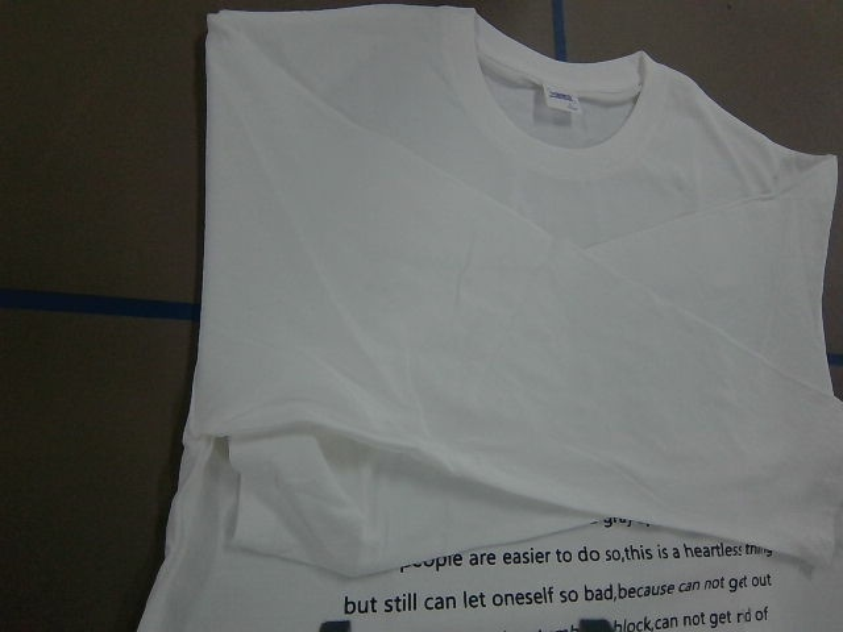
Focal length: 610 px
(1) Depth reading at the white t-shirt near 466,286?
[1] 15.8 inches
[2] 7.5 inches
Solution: 1
